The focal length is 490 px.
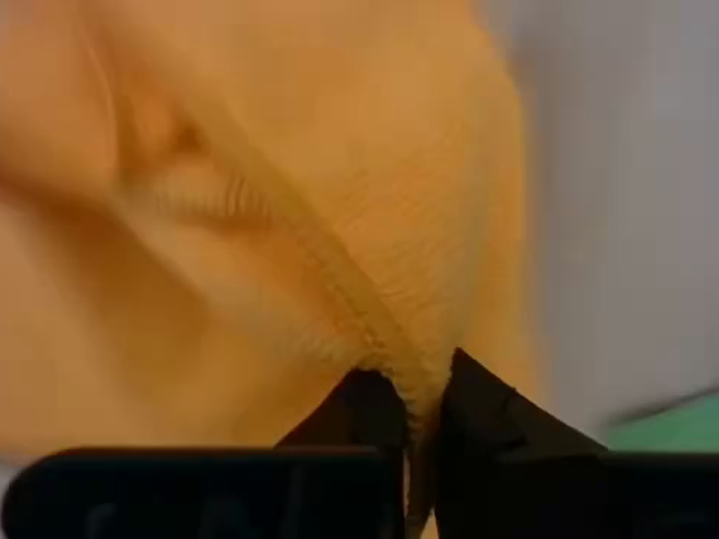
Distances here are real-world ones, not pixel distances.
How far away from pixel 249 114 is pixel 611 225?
114mm

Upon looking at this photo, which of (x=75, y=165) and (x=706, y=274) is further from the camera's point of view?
(x=706, y=274)

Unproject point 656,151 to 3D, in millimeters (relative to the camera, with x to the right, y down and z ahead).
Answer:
(95, -38, 152)

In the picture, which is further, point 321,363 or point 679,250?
point 679,250

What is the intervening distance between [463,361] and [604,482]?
0.166 ft

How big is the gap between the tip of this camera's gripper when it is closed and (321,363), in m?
0.03

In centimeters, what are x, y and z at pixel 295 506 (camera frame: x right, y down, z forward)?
(-0.5, 1.7, 3.5)

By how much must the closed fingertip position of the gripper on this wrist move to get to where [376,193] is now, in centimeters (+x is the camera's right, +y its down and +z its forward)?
(-0.9, -3.8, 0.7)

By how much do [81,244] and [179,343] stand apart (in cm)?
3.7

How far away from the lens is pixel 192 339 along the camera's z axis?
5.39 inches

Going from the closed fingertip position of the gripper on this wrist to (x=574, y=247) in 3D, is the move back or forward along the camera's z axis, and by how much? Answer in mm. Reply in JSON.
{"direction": "forward", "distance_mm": 40}

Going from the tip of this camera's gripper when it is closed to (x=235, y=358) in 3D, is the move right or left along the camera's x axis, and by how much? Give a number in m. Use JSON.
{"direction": "left", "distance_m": 0.047}

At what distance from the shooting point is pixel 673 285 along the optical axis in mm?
155

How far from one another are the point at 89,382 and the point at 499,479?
0.12 m

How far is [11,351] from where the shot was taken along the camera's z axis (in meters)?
0.13

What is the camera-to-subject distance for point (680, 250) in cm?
15.5

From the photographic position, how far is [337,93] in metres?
0.13

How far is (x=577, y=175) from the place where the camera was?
148mm

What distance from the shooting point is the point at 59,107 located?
0.13 meters

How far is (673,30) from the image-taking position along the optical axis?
0.15m

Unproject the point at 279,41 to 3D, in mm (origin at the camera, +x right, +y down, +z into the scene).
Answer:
(-22, -62, 133)

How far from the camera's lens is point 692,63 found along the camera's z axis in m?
0.15

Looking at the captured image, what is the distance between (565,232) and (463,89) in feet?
0.18

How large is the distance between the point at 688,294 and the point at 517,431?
13.0cm

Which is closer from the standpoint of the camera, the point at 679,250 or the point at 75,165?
the point at 75,165
